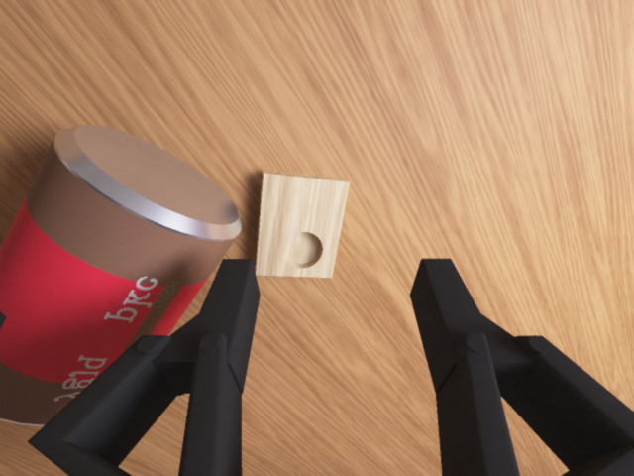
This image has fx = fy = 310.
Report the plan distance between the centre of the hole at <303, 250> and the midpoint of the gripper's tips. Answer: 2.6 centimeters
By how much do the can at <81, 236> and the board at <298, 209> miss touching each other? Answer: 1.6 centimeters
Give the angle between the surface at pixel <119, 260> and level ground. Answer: 6°
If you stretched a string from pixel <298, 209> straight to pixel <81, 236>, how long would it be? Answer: 10.1 centimeters
